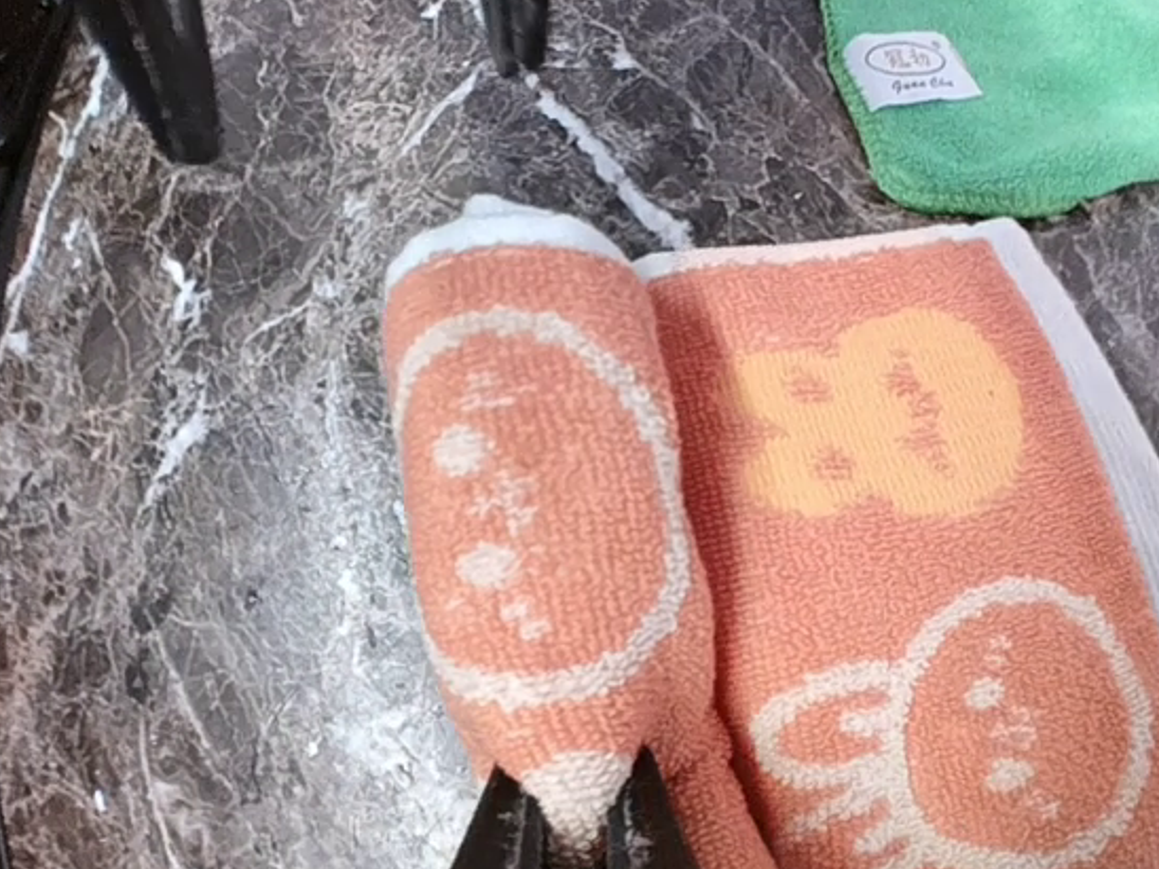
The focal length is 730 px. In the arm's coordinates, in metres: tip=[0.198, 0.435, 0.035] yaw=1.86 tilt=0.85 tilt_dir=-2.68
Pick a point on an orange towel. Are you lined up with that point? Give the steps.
Orange towel: at (935, 616)
Spot straight below the gripper: (572, 779)
Offset right in the picture ≈ 0.056 m
Offset up in the picture ≈ 0.021 m
Picture right, in the arm's axes = (cos(yaw), sin(yaw)) = (cos(1.86), sin(1.86)) = (-0.285, 0.958)
Picture up, in the arm's axes = (-sin(yaw), cos(yaw)) = (-0.958, -0.285)
Move = offset right * picture right + offset up * picture up = 0.056 * (-0.285, 0.958) + 0.021 * (-0.958, -0.285) = (-0.036, 0.048) m
Target = tip + move = (0.198, 0.435) + (-0.036, 0.048) = (0.162, 0.483) m
Length of the move = sqrt((-0.036)^2 + 0.048^2) = 0.060 m
Lined up (within 0.02 m)? 0.060 >= 0.02, so no
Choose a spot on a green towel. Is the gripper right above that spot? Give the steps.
Green towel: at (1105, 94)
Spot straight below the gripper: (572, 779)
Offset right in the picture ≈ 0.140 m
Offset up in the picture ≈ 0.144 m
Picture right, in the arm's axes = (cos(yaw), sin(yaw)) = (cos(1.86), sin(1.86)) = (-0.285, 0.958)
Picture up, in the arm's axes = (-sin(yaw), cos(yaw)) = (-0.958, -0.285)
Move = offset right * picture right + offset up * picture up = 0.140 * (-0.285, 0.958) + 0.144 * (-0.958, -0.285) = (-0.178, 0.093) m
Target = tip + move = (0.198, 0.435) + (-0.178, 0.093) = (0.020, 0.528) m
Length of the move = sqrt((-0.178)^2 + 0.093^2) = 0.201 m
Lined up (within 0.02 m)? 0.201 >= 0.02, so no
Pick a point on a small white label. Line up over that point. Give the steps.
Small white label: at (897, 70)
Spot straight below the gripper: (572, 779)
Offset right in the picture ≈ 0.081 m
Offset up in the picture ≈ 0.152 m
Picture right, in the arm's axes = (cos(yaw), sin(yaw)) = (cos(1.86), sin(1.86)) = (-0.285, 0.958)
Picture up, in the arm's axes = (-sin(yaw), cos(yaw)) = (-0.958, -0.285)
Move = offset right * picture right + offset up * picture up = 0.081 * (-0.285, 0.958) + 0.152 * (-0.958, -0.285) = (-0.169, 0.034) m
Target = tip + move = (0.198, 0.435) + (-0.169, 0.034) = (0.029, 0.469) m
Length of the move = sqrt((-0.169)^2 + 0.034^2) = 0.172 m
Lined up before moving (within 0.02 m)? 0.172 >= 0.02, so no
